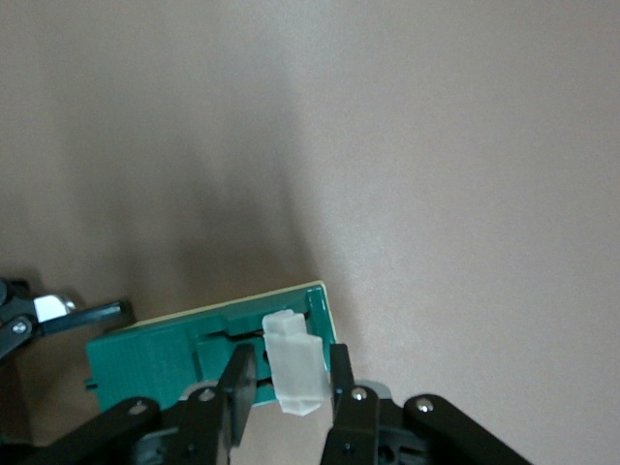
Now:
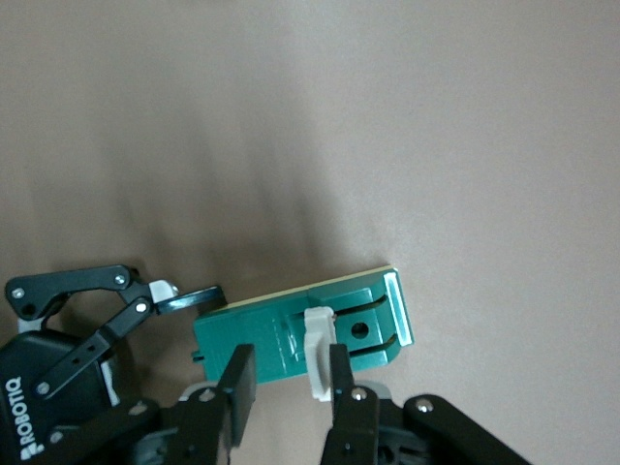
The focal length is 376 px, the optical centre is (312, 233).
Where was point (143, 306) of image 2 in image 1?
[23, 326]
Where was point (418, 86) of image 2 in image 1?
[355, 86]
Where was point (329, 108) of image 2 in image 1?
[258, 106]
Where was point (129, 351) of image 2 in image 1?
[16, 375]
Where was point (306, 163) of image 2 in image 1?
[230, 165]
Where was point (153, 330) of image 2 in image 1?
[48, 352]
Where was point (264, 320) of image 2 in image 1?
[170, 342]
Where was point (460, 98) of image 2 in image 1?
[400, 100]
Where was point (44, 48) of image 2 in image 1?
out of view
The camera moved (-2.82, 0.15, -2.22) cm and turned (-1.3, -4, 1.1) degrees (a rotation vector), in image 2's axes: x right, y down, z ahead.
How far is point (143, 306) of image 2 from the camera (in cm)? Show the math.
Same point in image 1: (23, 326)
Lens distortion: small
Corrected for the turn = (23, 326) rotated by (1.3, 4, -1.1) degrees = (66, 318)
Parallax in x = 66 − 143 = -77 px
Pixels from centre = 66 − 312 = -246 px
Depth = (focal length × move right − pixels from centre × move ahead) / parallax = (376 × (-2.82) − (-246) × (-2.22)) / (-77) = (-1060.32 − 546.12) / (-77) = -1606.44 / (-77) = 20.9 cm
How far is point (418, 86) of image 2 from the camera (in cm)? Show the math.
Same point in image 1: (355, 86)
Lens distortion: small
Corrected for the turn = (355, 86) rotated by (1.3, 4, -1.1) degrees = (379, 73)
Parallax in x = 379 − 418 = -39 px
Pixels from centre = 379 − 312 = 67 px
Depth = (focal length × move right − pixels from centre × move ahead) / parallax = (376 × (-2.82) − 67 × (-2.22)) / (-39) = (-1060.32 − (-148.74)) / (-39) = -911.58 / (-39) = 23.4 cm
